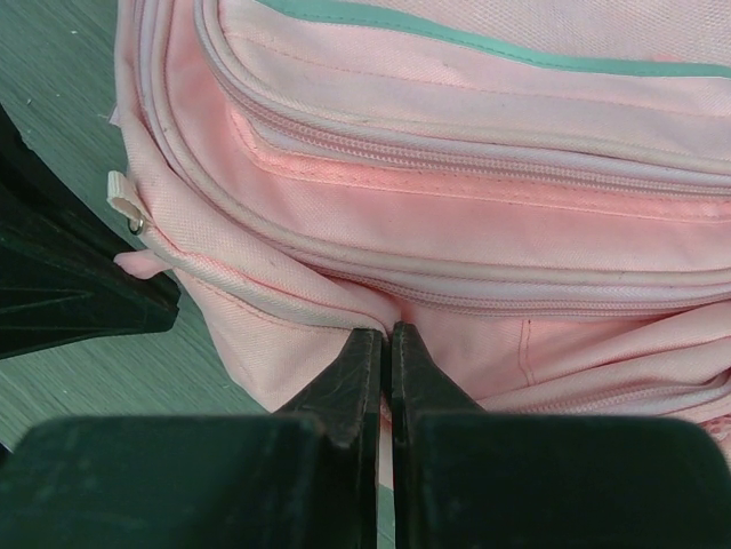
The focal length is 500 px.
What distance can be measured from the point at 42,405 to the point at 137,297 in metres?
0.187

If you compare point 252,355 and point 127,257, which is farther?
point 127,257

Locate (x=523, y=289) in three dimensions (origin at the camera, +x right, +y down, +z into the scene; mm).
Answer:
(45, 4, 139)

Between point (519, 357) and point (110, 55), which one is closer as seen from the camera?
point (519, 357)

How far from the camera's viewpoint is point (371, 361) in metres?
0.108

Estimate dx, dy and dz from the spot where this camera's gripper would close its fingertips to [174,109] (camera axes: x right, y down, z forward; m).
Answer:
(-0.064, -0.067, 0.002)

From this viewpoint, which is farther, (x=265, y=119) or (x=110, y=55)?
(x=110, y=55)

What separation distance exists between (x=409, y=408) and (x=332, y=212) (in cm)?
7.3

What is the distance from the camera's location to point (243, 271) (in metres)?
0.134

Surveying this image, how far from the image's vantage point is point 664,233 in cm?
14.4

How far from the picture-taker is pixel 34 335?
0.186 m

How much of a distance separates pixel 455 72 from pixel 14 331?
0.174m

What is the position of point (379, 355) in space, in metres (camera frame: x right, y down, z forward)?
(0.003, 0.019, 0.114)

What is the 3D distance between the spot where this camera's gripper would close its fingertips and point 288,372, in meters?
0.035

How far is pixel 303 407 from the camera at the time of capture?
0.275 ft

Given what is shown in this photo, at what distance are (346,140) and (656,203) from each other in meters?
0.096

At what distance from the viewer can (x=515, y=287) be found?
138 millimetres

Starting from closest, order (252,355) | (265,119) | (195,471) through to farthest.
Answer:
(195,471)
(265,119)
(252,355)

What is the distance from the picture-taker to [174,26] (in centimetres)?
16.0

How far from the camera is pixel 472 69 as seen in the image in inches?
5.46

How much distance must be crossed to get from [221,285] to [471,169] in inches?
3.01

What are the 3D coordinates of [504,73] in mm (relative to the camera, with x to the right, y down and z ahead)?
(40, -58, 139)

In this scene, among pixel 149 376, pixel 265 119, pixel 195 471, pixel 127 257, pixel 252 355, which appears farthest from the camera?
pixel 149 376

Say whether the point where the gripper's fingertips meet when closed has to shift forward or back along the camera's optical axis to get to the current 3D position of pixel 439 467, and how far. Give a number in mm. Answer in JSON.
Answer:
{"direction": "back", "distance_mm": 117}

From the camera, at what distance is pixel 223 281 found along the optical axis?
13.6 cm

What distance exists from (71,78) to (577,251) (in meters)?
0.351

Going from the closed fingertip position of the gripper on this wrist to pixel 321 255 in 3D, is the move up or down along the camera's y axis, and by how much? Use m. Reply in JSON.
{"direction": "up", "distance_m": 0.023}
